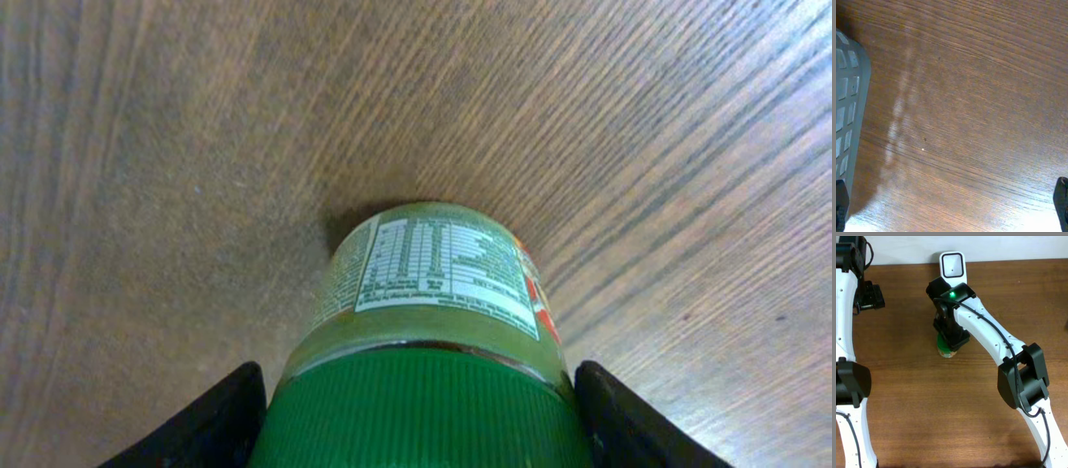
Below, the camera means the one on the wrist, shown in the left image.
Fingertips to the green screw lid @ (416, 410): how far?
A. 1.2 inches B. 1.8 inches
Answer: A. 1.2 inches
